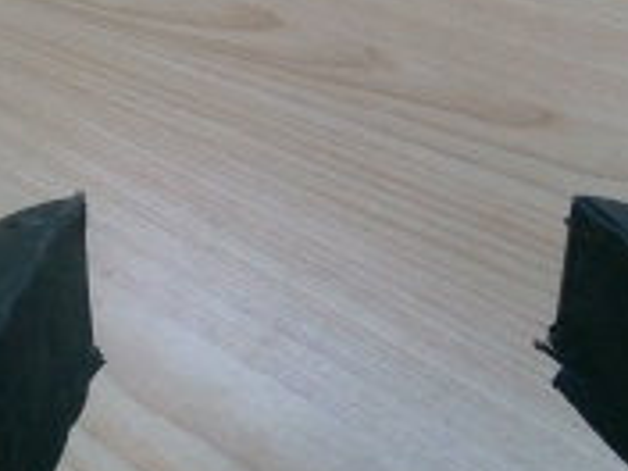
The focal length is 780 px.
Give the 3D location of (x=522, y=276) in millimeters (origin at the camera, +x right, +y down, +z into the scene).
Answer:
(46, 9, 176)

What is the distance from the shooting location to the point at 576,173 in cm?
18.9

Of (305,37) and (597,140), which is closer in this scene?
(597,140)

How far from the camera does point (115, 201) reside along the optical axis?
19.9 cm

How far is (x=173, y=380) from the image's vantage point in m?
0.17

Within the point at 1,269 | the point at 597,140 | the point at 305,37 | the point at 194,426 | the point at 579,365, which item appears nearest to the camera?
the point at 1,269

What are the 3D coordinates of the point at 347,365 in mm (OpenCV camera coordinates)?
(7, 28, 168)

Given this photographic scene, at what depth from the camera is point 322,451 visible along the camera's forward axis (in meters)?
0.16

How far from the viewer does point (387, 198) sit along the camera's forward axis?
0.626 feet

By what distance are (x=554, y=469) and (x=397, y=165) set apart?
0.261 feet

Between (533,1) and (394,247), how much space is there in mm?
92

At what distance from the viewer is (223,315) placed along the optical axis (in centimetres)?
17.7

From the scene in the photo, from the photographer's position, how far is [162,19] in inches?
9.28

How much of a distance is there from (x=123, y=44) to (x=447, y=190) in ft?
0.36

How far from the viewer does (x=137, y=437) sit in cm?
16.3

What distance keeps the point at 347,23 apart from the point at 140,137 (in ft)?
0.23

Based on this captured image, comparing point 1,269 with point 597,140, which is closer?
point 1,269

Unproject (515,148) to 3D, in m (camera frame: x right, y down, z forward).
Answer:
(0.050, -0.022, 0.195)

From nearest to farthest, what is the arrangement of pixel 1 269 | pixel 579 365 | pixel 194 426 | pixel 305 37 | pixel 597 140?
pixel 1 269 < pixel 579 365 < pixel 194 426 < pixel 597 140 < pixel 305 37

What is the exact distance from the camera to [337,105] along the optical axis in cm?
20.9

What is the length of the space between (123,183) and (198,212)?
24 mm

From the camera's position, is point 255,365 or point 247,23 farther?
point 247,23

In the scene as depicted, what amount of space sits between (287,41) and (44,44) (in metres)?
0.08
